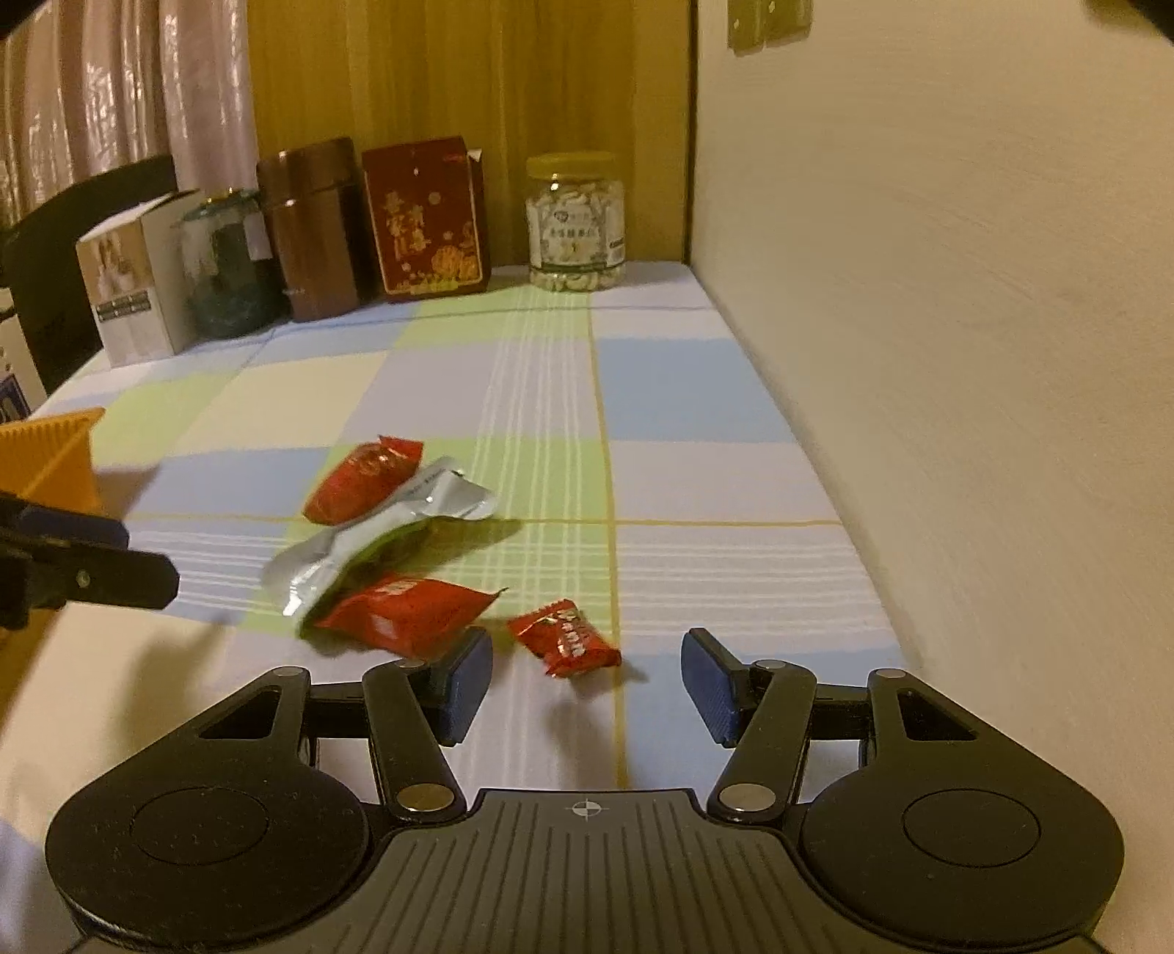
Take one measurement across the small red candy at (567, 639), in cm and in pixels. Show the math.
True span ≈ 2.2 cm
Edge pixels: (544, 660), (588, 622)
Span in the image = √((588 − 544)² + (660 − 622)²) = 58 px
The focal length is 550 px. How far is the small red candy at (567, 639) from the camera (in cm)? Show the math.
Distance from the camera = focal length × true span ÷ span in the image = 550 × 2.2 ÷ 58 = 20.9 cm
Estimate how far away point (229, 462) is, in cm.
32.8
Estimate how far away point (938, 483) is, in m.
0.185
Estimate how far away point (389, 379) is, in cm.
40.3
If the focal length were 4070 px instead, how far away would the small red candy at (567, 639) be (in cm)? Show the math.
Distance from the camera = focal length × true span ÷ span in the image = 4070 × 2.2 ÷ 58 = 154.4 cm
